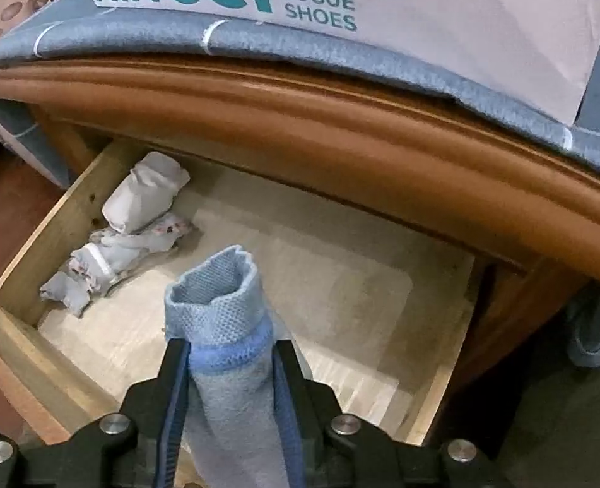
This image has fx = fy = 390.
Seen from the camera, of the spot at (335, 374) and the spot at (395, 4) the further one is the spot at (335, 374).
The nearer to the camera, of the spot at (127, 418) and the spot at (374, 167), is the spot at (127, 418).
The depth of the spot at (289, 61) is 4.7in.
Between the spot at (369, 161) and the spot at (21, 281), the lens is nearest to the spot at (369, 161).
